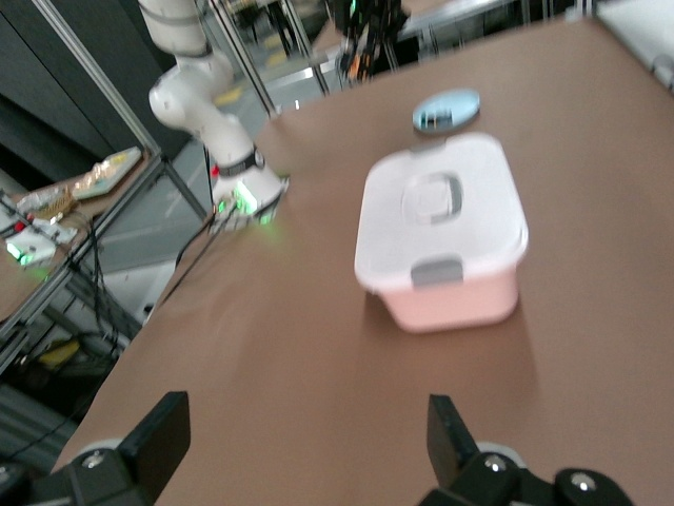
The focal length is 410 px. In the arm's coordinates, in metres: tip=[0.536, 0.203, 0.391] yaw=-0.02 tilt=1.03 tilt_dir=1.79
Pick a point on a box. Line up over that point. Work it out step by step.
Box: at (442, 226)
Going straight down, the gripper lands: below the image
Offset right in the image ≈ 0.077 m
Offset up in the image ≈ 0.347 m
Image right, in the arm's axes = (cos(yaw), sin(yaw)) = (cos(-0.02), sin(-0.02)) = (1.000, -0.020)
Image up, in the arm's axes = (-sin(yaw), cos(yaw)) = (0.020, 1.000)
Move = offset right × image right + offset up × image up = 0.077 × (1.000, -0.020) + 0.347 × (0.020, 1.000) = (0.084, 0.345) m
New position = tip + move = (0.536, 0.203) + (0.084, 0.345) = (0.620, 0.548) m
Distance to move = √(0.084² + 0.345²) = 0.355 m
Already lined up (within 0.02 m)? 0.355 ≥ 0.02, so no
